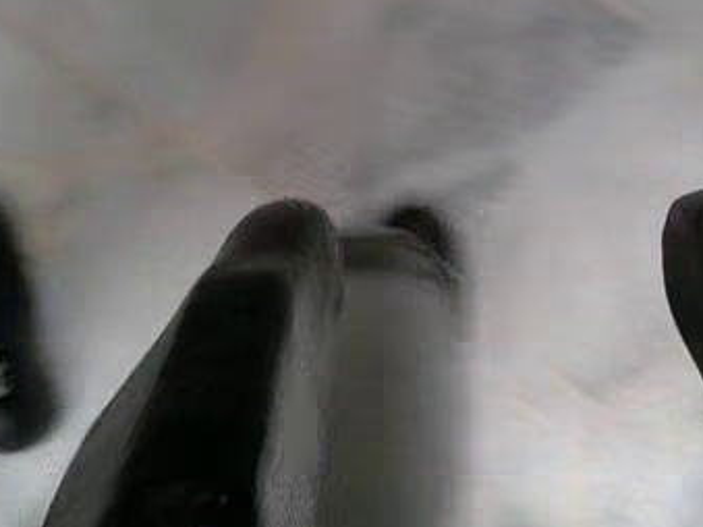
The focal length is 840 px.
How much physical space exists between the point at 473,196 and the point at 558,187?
6.6cm

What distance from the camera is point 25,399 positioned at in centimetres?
68.2

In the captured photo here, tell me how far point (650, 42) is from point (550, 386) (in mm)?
277

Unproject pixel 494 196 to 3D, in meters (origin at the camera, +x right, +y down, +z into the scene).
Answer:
(0.110, -0.052, 0.640)

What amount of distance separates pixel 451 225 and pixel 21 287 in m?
0.340

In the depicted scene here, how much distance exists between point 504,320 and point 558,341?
4.5 cm

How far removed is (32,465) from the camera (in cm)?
70.5

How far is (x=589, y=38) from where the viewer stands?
619 millimetres

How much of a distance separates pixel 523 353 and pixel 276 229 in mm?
585

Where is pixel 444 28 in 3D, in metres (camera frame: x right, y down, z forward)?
(0.072, -0.181, 0.629)

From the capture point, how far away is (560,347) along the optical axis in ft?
2.125

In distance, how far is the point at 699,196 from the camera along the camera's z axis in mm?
99

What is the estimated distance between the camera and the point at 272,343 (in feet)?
0.226

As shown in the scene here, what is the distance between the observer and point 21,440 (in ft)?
2.241

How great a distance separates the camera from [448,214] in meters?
0.645

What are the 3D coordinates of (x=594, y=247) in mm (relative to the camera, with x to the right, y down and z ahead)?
(187, -11, 637)

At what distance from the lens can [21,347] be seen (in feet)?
2.246

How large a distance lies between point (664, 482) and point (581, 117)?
0.290 metres
